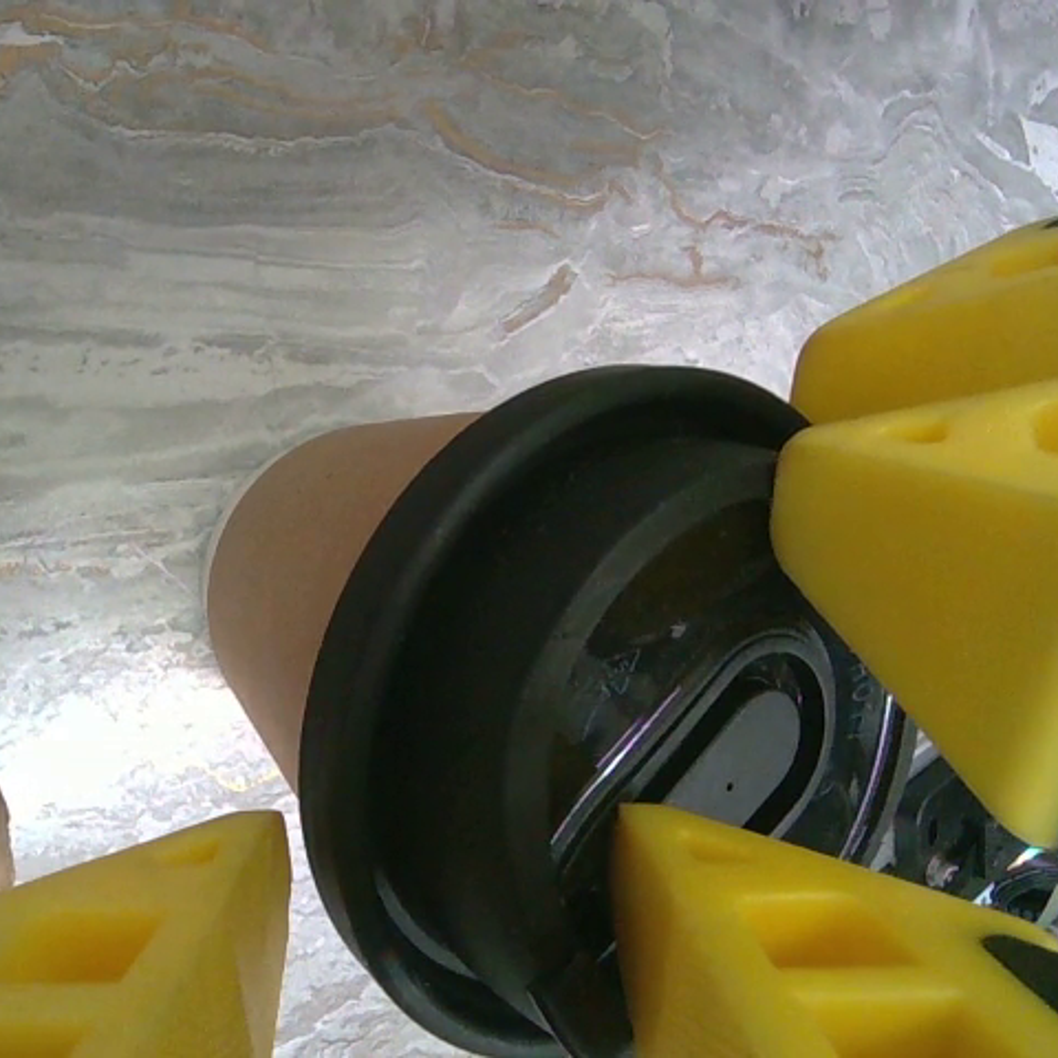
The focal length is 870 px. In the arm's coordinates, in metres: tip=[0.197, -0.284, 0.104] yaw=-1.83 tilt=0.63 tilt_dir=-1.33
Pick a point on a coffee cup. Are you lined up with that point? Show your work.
Coffee cup: at (455, 664)
Where the gripper would land if it went straight down: (443, 855)
Gap right in the image: about -0.001 m
Gap up in the image: about 0.023 m
Image right, in the arm's axes = (cos(yaw), sin(yaw)) = (cos(-1.83), sin(-1.83)) = (-0.256, -0.967)
Image up, in the arm's axes = (-sin(yaw), cos(yaw)) = (0.967, -0.256)
Move = gap right * image right + gap up * image up = -0.001 * (-0.256, -0.967) + 0.023 * (0.967, -0.256) = (0.022, -0.005) m
Goal = tip + move = (0.197, -0.284) + (0.022, -0.005) = (0.219, -0.289) m
Length of the move = sqrt(0.022^2 + (-0.005)^2) = 0.023 m
Lined up (within 0.02 m)? 0.023 >= 0.02, so no
